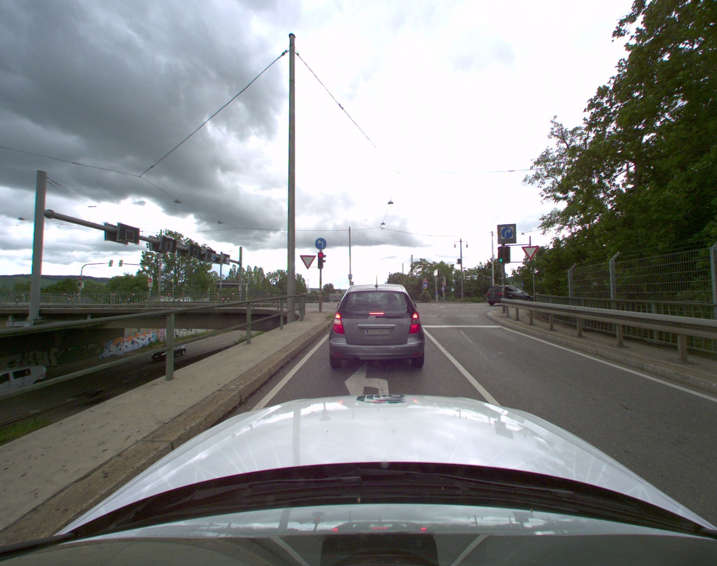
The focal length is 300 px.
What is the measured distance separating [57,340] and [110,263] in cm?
1781

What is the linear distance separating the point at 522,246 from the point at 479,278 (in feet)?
124

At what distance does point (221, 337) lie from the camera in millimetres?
57797

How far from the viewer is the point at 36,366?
86.0 ft

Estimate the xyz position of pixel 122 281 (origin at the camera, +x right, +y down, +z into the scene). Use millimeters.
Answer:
(-46893, -358, 62346)

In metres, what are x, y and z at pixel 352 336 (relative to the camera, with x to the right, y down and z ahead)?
(-0.08, 0.92, 5.18)

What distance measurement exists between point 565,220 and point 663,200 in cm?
941

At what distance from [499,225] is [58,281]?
224 feet

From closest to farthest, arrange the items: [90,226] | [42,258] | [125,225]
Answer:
[42,258] < [90,226] < [125,225]

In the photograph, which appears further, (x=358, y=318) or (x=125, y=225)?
(x=125, y=225)

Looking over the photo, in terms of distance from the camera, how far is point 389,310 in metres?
5.50

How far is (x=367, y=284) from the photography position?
5.73 meters

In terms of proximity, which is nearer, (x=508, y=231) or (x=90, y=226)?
(x=508, y=231)

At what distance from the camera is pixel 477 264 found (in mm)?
49374

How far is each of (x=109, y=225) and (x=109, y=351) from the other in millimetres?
24703

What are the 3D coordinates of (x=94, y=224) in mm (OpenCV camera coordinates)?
(-17729, -3919, 21211)

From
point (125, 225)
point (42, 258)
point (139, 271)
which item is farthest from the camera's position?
point (139, 271)

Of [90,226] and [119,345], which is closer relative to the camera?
[90,226]

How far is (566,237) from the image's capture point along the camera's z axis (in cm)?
1692

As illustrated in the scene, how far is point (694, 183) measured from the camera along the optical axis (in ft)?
24.7

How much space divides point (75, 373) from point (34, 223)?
21.3 m

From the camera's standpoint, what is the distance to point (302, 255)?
608 inches

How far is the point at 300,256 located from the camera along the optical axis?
51.0 feet
